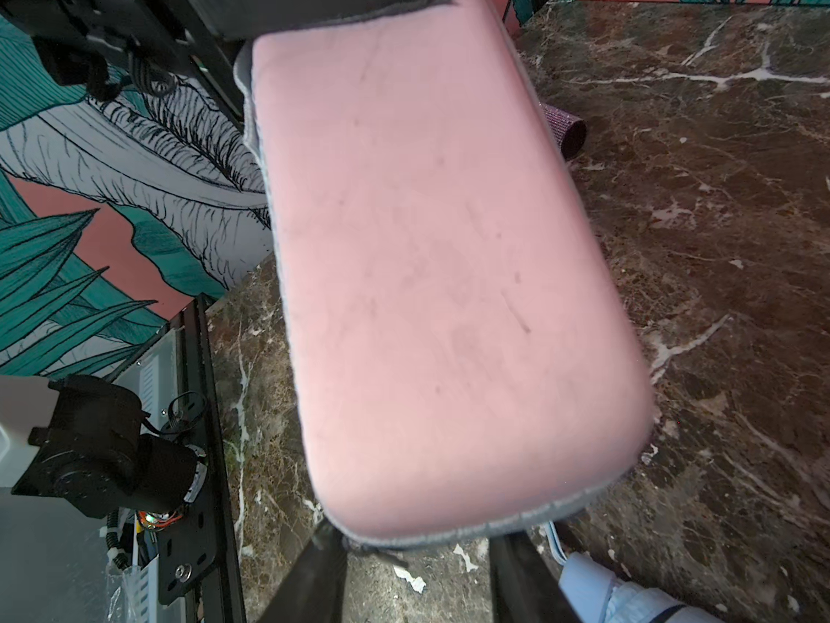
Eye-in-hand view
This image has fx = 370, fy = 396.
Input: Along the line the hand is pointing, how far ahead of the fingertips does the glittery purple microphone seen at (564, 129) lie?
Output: 0.342m.
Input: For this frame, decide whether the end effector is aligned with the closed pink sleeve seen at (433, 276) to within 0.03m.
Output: No.
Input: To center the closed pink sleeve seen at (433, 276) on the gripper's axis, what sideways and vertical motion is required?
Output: Right 0.004m / up 0.060m.
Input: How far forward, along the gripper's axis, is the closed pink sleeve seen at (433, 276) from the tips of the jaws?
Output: 0.011m.
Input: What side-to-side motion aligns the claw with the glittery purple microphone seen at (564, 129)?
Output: Right 0.148m.
